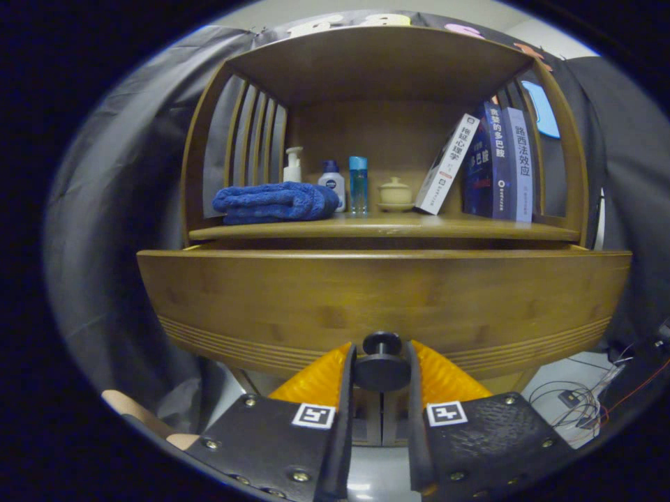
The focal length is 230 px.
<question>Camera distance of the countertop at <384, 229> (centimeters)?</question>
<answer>22.2 cm</answer>
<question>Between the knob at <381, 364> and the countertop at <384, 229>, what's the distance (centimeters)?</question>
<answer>15.1 cm</answer>
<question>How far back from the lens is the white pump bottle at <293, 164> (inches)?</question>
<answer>19.9 in</answer>
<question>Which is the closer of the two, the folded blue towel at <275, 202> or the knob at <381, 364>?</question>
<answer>the knob</answer>
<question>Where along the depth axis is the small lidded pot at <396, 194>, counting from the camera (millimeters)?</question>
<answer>441 mm</answer>
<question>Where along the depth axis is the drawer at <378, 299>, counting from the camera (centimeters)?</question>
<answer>14.1 cm</answer>
